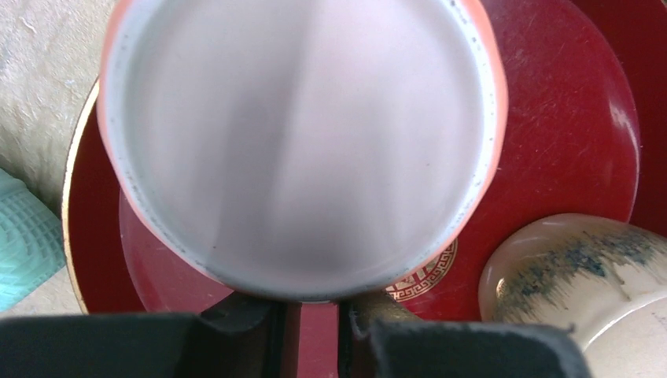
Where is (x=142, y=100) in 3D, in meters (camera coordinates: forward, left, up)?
(0.071, 0.042, 0.019)

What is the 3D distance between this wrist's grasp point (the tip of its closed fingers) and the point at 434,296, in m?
0.092

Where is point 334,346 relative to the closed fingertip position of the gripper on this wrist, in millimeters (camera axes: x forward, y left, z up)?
(61, -5, -71)

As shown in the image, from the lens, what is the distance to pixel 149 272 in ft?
0.561

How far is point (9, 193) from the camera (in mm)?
129

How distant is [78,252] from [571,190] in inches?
9.48

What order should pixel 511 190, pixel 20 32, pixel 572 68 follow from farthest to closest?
1. pixel 511 190
2. pixel 572 68
3. pixel 20 32

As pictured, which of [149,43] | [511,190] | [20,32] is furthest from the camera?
[511,190]

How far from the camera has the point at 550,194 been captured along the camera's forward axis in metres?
0.181

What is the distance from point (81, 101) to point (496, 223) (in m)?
0.208

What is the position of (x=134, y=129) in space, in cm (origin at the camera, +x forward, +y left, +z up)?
(7.3, 4.4, 1.4)

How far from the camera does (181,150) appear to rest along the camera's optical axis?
0.075m

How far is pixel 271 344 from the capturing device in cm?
6.6

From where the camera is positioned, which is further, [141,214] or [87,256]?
[87,256]

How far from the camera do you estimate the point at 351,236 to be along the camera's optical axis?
3.23 inches

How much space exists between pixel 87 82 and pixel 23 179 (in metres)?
0.056

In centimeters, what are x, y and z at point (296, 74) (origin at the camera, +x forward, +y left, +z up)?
(7.1, 0.9, 2.5)

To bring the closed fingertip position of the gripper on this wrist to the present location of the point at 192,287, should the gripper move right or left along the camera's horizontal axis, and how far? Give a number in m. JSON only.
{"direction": "left", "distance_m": 0.070}

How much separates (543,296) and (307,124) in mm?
133

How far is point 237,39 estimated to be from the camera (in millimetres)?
69

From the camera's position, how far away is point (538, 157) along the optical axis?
0.172m

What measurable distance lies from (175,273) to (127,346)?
0.160 metres

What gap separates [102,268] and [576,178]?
0.788 ft

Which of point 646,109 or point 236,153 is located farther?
point 646,109

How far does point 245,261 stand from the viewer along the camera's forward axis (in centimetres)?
8.3

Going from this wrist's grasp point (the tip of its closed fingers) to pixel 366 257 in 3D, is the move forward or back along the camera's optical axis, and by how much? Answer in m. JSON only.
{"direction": "back", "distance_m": 0.064}
